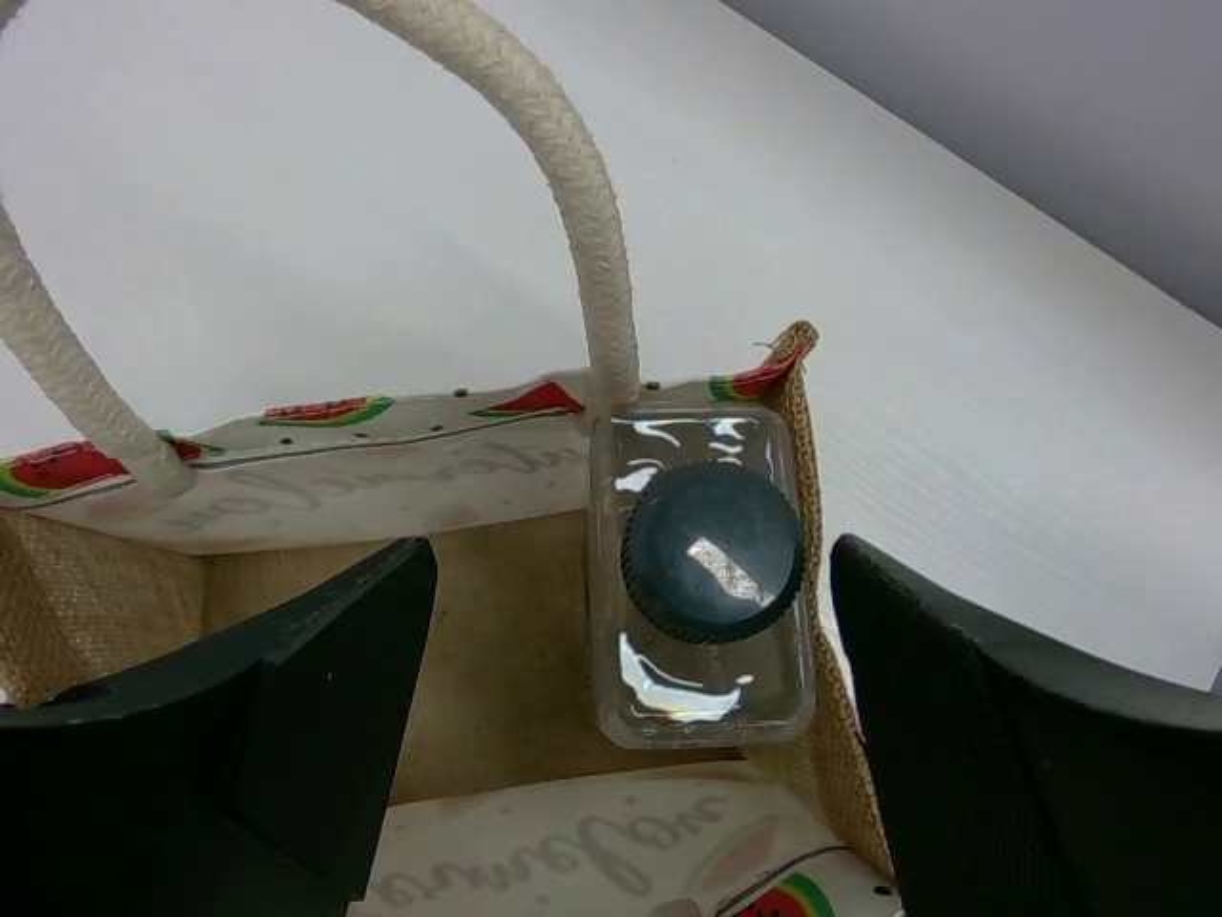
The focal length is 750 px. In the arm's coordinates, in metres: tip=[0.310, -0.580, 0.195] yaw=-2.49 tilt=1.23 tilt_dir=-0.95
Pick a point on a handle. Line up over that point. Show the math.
Handle: at (575, 182)
Spot straight below the gripper: (625, 555)
Gap right in the picture ≈ -0.012 m
Gap up in the picture ≈ 0.052 m
Picture right, in the arm's axes = (cos(yaw), sin(yaw)) = (cos(-2.49), sin(-2.49)) = (-0.795, -0.606)
Picture up, in the arm's axes = (-sin(yaw), cos(yaw)) = (0.606, -0.795)
Move = gap right * picture right + gap up * picture up = -0.012 * (-0.795, -0.606) + 0.052 * (0.606, -0.795) = (0.041, -0.034) m
Goal = tip + move = (0.310, -0.580) + (0.041, -0.034) = (0.351, -0.614) m
Length of the move = sqrt(0.041^2 + (-0.034)^2) = 0.053 m
Lined up before the move (within 0.02 m)? 0.053 >= 0.02, so no
